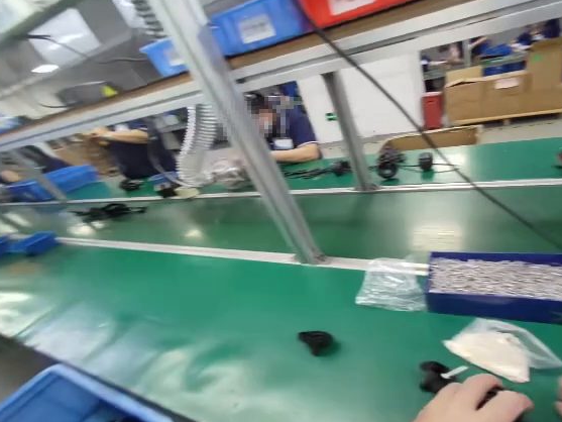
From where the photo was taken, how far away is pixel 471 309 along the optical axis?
1.422 feet

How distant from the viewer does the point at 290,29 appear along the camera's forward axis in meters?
0.423

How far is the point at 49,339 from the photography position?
0.734 m

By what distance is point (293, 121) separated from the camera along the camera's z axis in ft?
5.274

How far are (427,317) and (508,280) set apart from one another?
0.145 meters

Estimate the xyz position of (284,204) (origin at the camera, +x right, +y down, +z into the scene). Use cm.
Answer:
(1.1, -1.5, 62.3)

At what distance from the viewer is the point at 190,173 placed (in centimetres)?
125.7

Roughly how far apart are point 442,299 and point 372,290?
12.2cm

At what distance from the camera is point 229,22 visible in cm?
46.1

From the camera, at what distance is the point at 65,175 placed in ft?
7.749

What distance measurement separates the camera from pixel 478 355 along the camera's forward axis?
359mm

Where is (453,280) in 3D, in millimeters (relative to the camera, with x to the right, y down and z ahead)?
(277, 149, 477)

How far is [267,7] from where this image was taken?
0.418m

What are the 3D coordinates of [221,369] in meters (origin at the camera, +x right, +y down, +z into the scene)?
(-0.092, 0.338, 0.511)

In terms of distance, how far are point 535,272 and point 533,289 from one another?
0.042 m

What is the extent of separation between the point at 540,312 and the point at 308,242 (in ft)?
1.393
